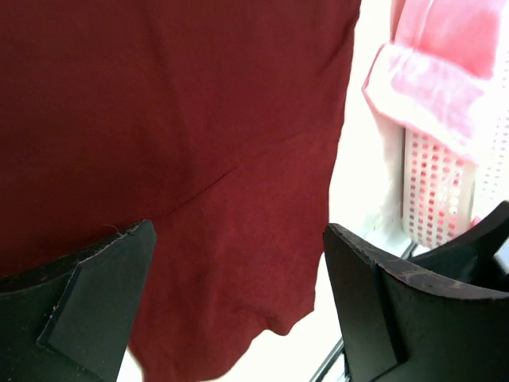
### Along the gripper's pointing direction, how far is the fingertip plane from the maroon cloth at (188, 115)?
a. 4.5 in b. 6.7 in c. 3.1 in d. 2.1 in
d

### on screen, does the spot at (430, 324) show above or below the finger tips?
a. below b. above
a

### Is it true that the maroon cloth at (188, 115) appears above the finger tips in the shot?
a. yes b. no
a

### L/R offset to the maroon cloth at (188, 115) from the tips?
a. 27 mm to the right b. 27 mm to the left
b

